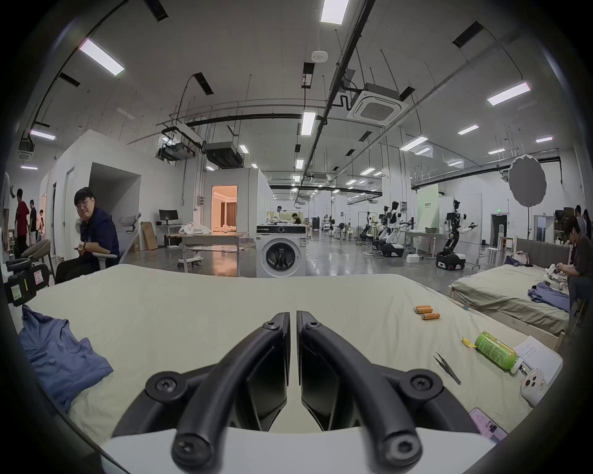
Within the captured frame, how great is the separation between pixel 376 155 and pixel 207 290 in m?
8.86

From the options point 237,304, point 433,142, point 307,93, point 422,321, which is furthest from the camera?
point 433,142

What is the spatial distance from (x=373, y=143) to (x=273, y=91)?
4193 mm

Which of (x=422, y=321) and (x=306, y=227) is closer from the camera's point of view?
(x=422, y=321)

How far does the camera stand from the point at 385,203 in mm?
6619

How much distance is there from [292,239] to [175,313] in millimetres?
1600

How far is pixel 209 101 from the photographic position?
14.874ft

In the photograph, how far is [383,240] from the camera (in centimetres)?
472.0

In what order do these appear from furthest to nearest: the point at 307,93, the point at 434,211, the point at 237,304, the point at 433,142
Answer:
the point at 433,142, the point at 307,93, the point at 434,211, the point at 237,304

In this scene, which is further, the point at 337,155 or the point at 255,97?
the point at 337,155

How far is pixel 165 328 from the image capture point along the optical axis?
0.39m

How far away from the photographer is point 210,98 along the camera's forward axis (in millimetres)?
4410

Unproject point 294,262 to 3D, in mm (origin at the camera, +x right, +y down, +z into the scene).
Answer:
(-28, 294, 2068)

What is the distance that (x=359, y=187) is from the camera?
8.38 m

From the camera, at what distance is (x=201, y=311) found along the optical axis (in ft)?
1.75

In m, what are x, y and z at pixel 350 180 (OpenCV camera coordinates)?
(2.668, -2.847, 8.206)

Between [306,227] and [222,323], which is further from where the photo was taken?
[306,227]

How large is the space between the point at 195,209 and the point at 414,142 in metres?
7.88

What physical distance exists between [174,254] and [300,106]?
5334 mm

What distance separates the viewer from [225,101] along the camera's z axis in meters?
4.71

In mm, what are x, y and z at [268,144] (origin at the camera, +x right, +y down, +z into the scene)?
(-1400, -4696, 8019)

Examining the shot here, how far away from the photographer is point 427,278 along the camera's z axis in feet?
8.21

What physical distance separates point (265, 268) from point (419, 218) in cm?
511.1
